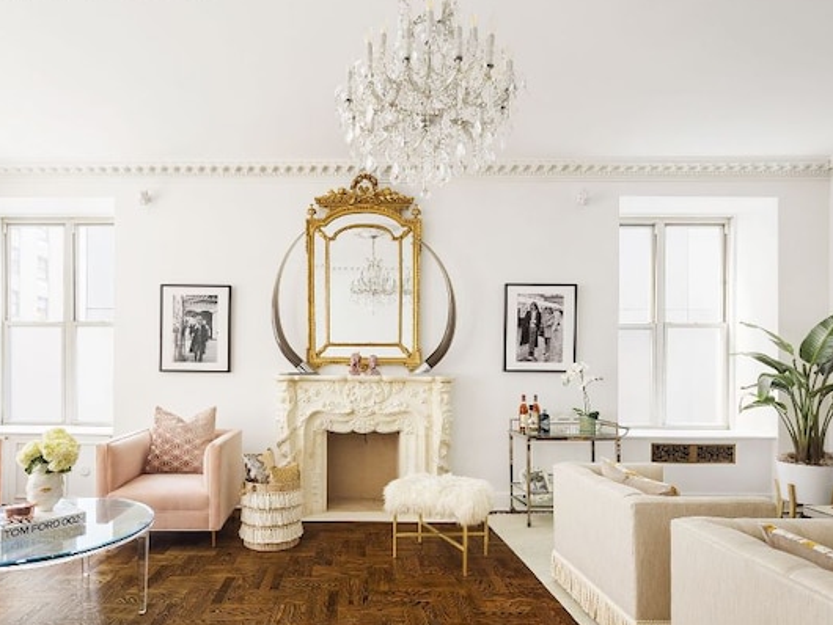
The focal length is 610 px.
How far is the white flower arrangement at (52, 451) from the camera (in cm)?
320.3
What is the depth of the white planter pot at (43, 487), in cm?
320.9
